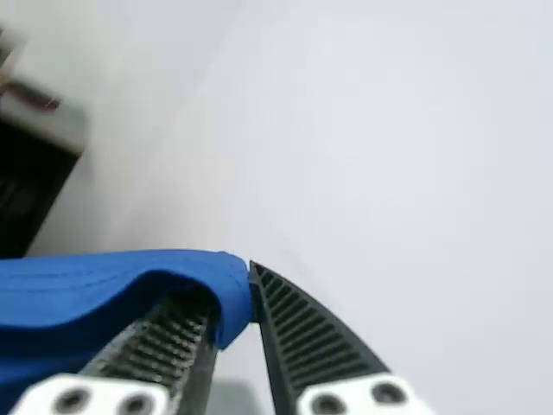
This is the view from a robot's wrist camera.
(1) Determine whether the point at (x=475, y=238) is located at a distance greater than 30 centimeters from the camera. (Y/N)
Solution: Y.
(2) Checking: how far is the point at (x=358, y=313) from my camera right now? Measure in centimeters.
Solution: It's 57.9 centimeters away.
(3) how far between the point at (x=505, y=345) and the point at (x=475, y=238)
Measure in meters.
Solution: I'd say 0.130 meters.
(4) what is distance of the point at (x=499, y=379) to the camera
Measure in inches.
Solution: Estimated at 17.7 inches.
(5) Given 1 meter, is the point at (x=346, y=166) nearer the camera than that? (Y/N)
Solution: Y.
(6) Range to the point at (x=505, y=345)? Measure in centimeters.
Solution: Estimated at 45.6 centimeters.
